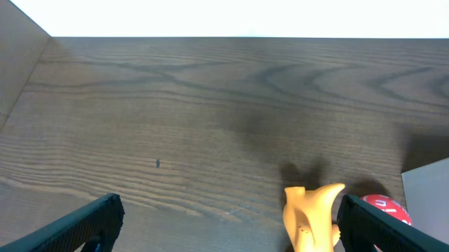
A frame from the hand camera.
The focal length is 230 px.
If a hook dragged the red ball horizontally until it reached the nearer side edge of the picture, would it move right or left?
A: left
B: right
B
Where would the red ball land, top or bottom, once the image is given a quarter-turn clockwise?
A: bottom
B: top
A
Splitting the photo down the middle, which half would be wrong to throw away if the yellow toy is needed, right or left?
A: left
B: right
B
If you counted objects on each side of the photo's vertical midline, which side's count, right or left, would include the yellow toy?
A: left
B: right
B
